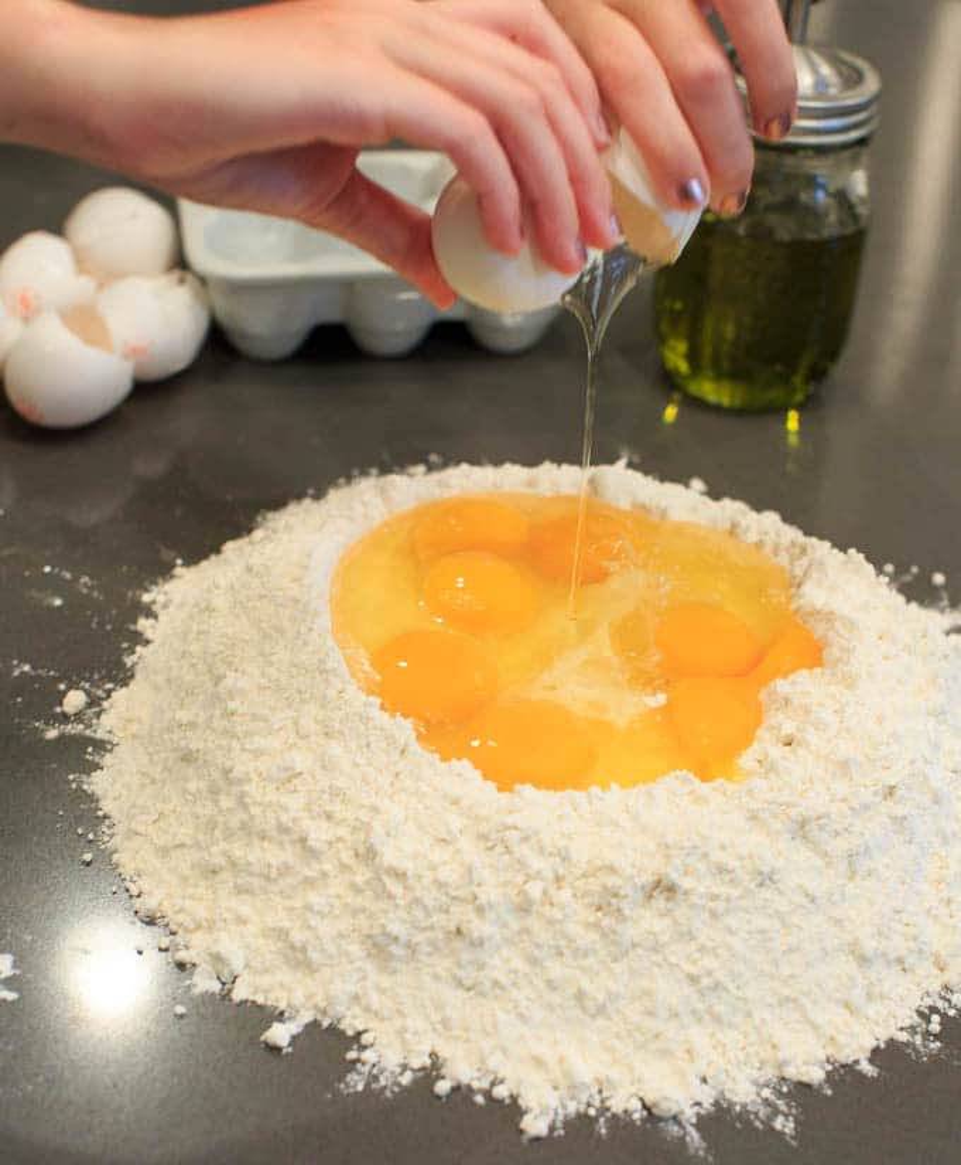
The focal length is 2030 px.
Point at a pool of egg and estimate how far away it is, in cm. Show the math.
Position in the image: (556, 668)
Edge pixels: (331, 608), (818, 663)
Span in pixels = sqrt((818 - 331)^2 + (663 - 608)^2) = 490 px
True span: about 15.5 cm
Distance = focal length * true span / span in pixels = 2030 * 15.5 / 490 = 64.2 cm
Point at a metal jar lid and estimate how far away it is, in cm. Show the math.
Position in the image: (830, 98)
Edge pixels: (803, 146), (854, 55)
Span in pixels = sqrt((854 - 803)^2 + (146 - 55)^2) = 104 px
True span: about 3.8 cm
Distance = focal length * true span / span in pixels = 2030 * 3.8 / 104 = 74.2 cm
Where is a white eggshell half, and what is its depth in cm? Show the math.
Position in the image: (488, 262)
Edge pixels: (434, 212), (549, 306)
Span in pixels = sqrt((549 - 434)^2 + (306 - 212)^2) = 149 px
True span: about 4.2 cm
Distance = focal length * true span / span in pixels = 2030 * 4.2 / 149 = 57.2 cm
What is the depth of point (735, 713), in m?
0.614
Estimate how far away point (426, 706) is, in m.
0.613
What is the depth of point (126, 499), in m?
0.751
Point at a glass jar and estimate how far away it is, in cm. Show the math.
Position in the image: (779, 256)
Edge pixels: (714, 403), (861, 61)
Span in pixels = sqrt((861 - 714)^2 + (403 - 61)^2) = 372 px
True span: about 14.1 cm
Distance = focal length * true span / span in pixels = 2030 * 14.1 / 372 = 76.9 cm
